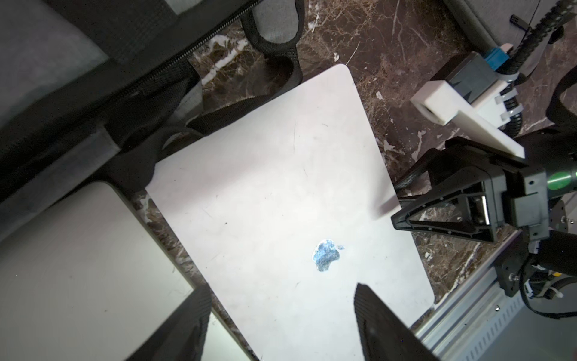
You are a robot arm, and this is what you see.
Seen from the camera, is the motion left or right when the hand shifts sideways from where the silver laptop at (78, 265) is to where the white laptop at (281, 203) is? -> Right.
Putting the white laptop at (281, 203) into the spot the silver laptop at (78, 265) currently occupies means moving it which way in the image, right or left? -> Left.
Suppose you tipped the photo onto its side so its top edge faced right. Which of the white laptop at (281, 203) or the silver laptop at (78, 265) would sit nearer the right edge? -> The white laptop.
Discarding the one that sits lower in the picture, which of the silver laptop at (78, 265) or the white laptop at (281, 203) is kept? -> The white laptop.
